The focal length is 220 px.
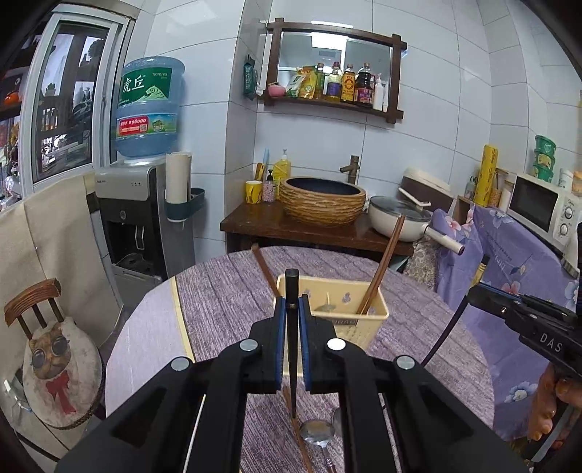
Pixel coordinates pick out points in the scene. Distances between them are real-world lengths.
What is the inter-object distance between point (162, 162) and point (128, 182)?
5.33 inches

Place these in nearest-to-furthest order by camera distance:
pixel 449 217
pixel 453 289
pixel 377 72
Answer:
1. pixel 453 289
2. pixel 449 217
3. pixel 377 72

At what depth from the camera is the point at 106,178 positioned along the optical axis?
561 mm

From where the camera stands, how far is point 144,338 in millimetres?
318

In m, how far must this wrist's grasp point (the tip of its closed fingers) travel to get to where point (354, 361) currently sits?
0.068

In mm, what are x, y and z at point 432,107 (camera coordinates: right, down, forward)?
(804, -784, 900)

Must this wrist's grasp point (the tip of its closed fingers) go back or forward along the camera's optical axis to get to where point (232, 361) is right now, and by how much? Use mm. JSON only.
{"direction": "back", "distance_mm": 62}

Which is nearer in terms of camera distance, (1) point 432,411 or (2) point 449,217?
(1) point 432,411

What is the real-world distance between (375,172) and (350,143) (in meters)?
0.210

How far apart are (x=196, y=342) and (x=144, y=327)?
117mm

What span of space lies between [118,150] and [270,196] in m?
0.755

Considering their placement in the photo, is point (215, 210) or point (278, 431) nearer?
point (278, 431)

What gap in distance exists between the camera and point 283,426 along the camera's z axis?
0.231 metres

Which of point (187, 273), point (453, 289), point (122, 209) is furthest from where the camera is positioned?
point (453, 289)

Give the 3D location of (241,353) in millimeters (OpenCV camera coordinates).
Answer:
(-18, 40, 73)

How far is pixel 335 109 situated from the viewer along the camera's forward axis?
3.296 ft

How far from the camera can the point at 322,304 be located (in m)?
0.314

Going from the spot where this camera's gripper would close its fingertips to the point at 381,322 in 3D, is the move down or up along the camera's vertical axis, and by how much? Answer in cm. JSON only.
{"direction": "down", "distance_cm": 5.9}

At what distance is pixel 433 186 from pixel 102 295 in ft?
5.286

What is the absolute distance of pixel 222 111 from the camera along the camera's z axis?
0.712 m

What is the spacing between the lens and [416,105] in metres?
0.918

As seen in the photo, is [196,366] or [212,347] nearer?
[196,366]

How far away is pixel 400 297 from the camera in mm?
515

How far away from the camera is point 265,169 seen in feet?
3.708

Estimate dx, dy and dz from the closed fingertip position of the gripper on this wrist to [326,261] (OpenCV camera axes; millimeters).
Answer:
(103, 13, 519)

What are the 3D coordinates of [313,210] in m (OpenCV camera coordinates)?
(0.080, -0.128, 0.828)

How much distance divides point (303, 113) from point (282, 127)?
0.450ft
